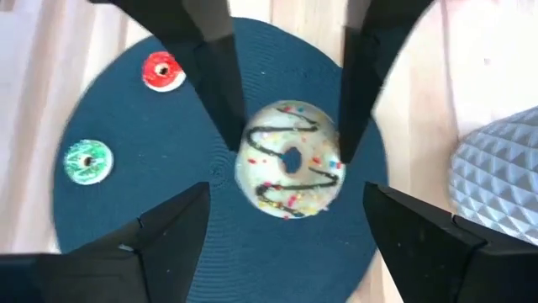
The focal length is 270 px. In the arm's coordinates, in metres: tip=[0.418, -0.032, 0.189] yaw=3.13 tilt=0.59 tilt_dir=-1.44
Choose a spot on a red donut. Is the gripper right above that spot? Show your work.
Red donut: pixel (163, 75)
Spot straight below the gripper: (293, 196)
Error right in the image ≈ -0.150 m
Error up in the image ≈ 0.150 m
Image right, in the arm's axes = (cos(yaw), sin(yaw)) = (cos(3.13), sin(3.13)) = (-1.000, 0.012)
Image up, in the arm's axes = (-sin(yaw), cos(yaw)) = (-0.012, -1.000)
Move = error right * image right + error up * image up = -0.150 * (-1.000, 0.012) + 0.150 * (-0.012, -1.000) = (0.148, -0.152) m
New position = tip + move = (0.418, -0.032) + (0.148, -0.152) = (0.566, -0.184) m
Length of the move = sqrt(0.148^2 + (-0.152)^2) = 0.212 m
Lined up (within 0.02 m)? 0.212 >= 0.02, so no
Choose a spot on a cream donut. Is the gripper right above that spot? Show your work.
Cream donut: pixel (290, 124)
Spot straight below the gripper: (293, 196)
Error right in the image ≈ -0.001 m
Error up in the image ≈ 0.029 m
Image right, in the arm's axes = (cos(yaw), sin(yaw)) = (cos(3.13), sin(3.13)) = (-1.000, 0.012)
Image up, in the arm's axes = (-sin(yaw), cos(yaw)) = (-0.012, -1.000)
Move = error right * image right + error up * image up = -0.001 * (-1.000, 0.012) + 0.029 * (-0.012, -1.000) = (0.001, -0.029) m
New position = tip + move = (0.418, -0.032) + (0.001, -0.029) = (0.419, -0.061) m
Length of the move = sqrt(0.001^2 + (-0.029)^2) = 0.029 m
Lined up (within 0.02 m)? 0.029 >= 0.02, so no
